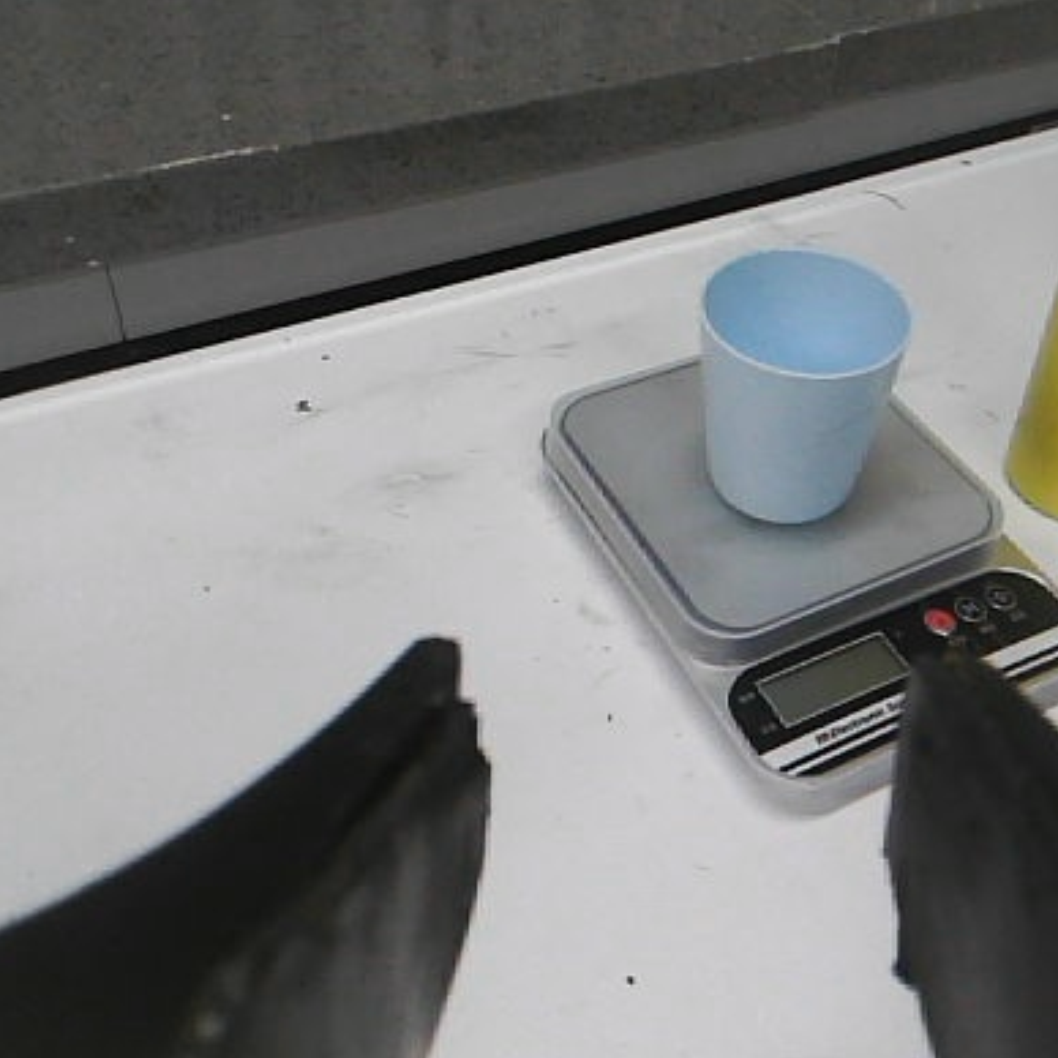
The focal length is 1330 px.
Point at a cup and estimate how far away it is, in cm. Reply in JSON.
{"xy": [803, 328], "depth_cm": 50.9}
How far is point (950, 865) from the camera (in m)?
0.107
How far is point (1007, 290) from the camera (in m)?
0.709
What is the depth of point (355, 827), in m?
0.085
